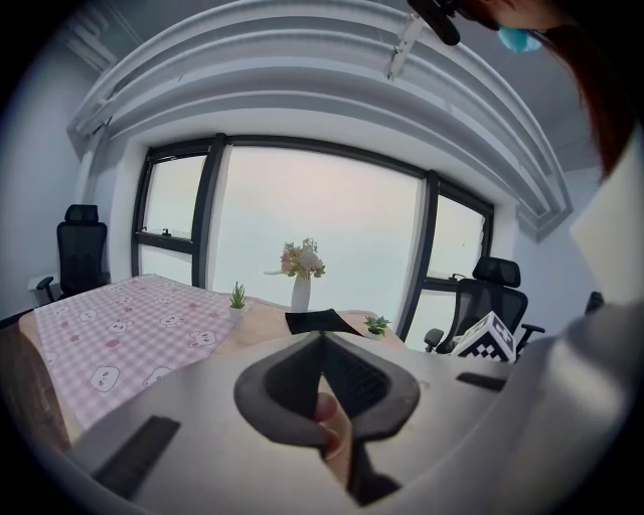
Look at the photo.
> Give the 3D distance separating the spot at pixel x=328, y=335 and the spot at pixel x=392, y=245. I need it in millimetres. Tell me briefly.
That's roughly 1150 millimetres.
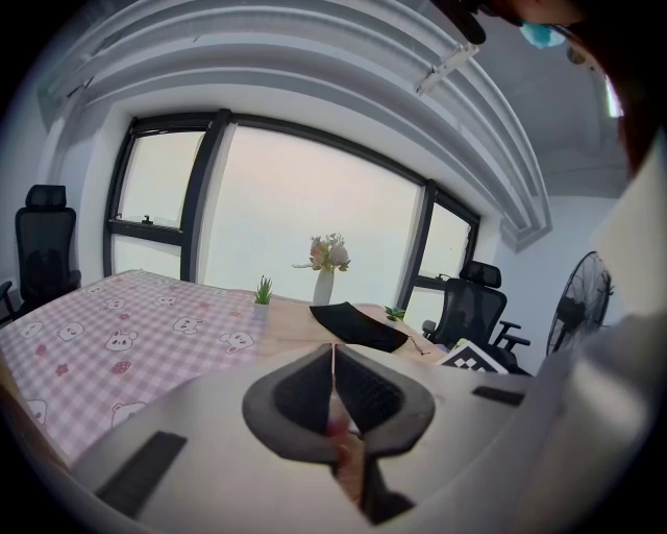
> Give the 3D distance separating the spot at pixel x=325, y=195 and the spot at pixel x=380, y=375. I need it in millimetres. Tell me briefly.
That's roughly 1125 millimetres.
